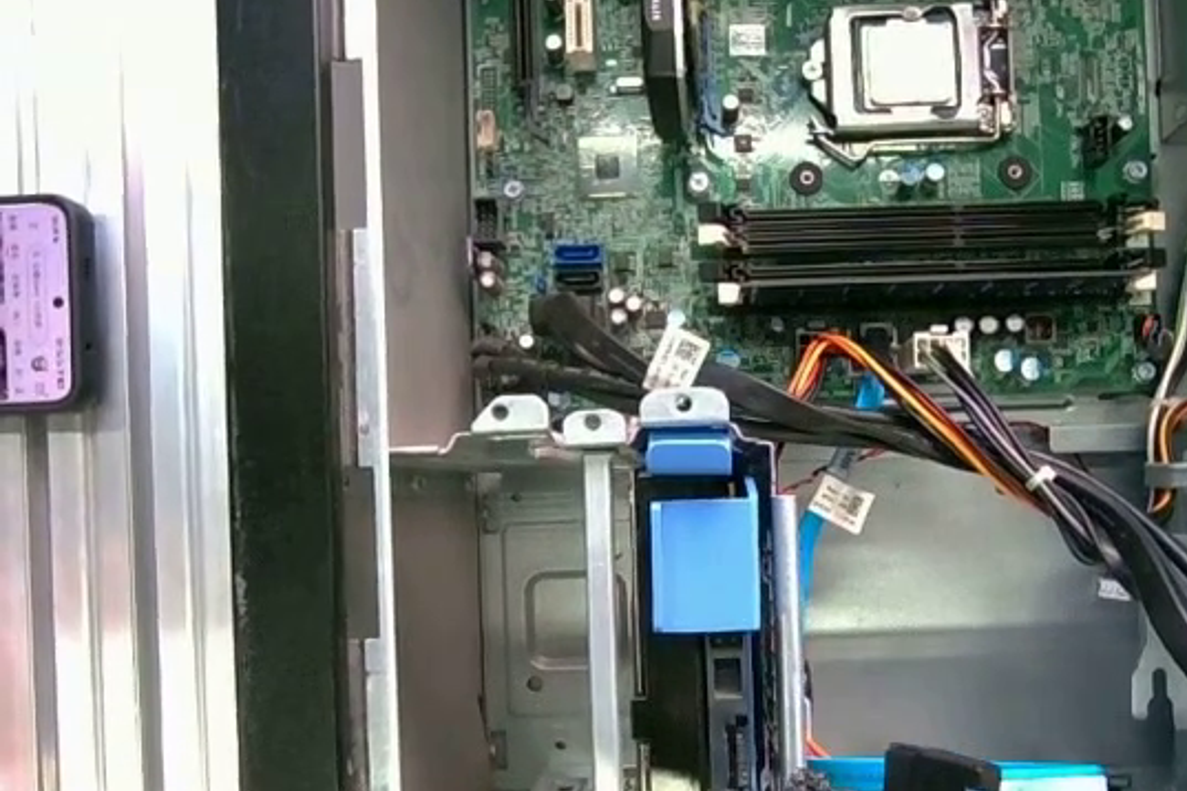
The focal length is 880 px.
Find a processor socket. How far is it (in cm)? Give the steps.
Pixel: (896, 69)
Endpoints: (808, 79), (1011, 68)
Size in pixels = sqrt((1011 - 808)**2 + (79 - 68)**2) = 203 px
Physical size ~ 7.3 cm
Depth = focal length * physical size / size in pixels = 880 * 7.3 / 203 = 31.6 cm
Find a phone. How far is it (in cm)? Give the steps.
Pixel: (47, 233)
Endpoints: (48, 195), (48, 412)
Size in pixels = 412 - 195 = 217 px
Physical size ~ 7.9 cm
Depth = focal length * physical size / size in pixels = 880 * 7.9 / 217 = 32.0 cm
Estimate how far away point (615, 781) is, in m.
0.17
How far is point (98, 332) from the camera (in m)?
0.33
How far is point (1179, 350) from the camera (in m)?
0.30
